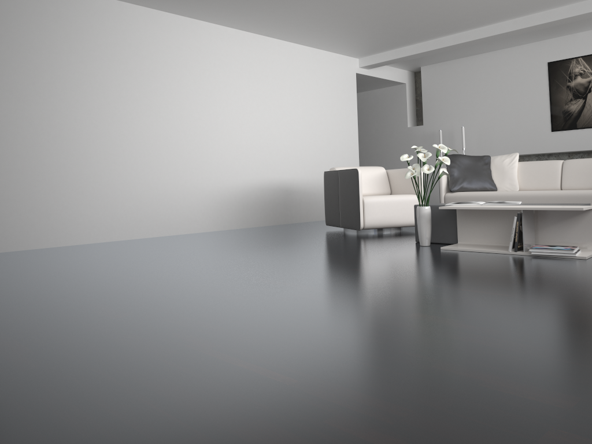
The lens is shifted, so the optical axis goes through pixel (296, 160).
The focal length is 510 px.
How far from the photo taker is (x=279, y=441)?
100 cm

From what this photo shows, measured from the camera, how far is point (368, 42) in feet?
23.6

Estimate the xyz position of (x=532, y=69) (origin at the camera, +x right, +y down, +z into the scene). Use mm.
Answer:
(3466, -1339, 7471)

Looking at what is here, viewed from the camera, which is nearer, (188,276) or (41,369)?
(41,369)

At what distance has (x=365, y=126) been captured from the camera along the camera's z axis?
9671 mm

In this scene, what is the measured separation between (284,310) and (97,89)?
3868 mm

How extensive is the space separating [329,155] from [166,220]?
2805 mm

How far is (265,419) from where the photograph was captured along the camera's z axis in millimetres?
1097

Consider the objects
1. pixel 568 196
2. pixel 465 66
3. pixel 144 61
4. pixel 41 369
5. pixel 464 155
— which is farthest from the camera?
pixel 465 66

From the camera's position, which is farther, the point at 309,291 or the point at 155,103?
the point at 155,103

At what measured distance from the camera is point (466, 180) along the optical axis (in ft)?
18.8

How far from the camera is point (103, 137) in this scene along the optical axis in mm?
5135

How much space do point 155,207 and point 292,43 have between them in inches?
120

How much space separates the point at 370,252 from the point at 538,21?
411 centimetres

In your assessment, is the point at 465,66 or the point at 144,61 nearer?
the point at 144,61

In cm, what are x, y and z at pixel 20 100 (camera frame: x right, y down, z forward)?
(-250, -55, 462)

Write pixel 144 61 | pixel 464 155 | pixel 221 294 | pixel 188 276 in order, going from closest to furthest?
pixel 221 294 → pixel 188 276 → pixel 144 61 → pixel 464 155

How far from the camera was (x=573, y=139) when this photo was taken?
7.05 m

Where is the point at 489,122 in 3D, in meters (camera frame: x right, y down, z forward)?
(3.01, -0.59, 7.92)

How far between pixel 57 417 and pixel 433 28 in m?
6.37

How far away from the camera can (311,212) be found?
23.5ft

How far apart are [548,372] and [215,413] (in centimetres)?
85

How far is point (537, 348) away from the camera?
1.50 metres
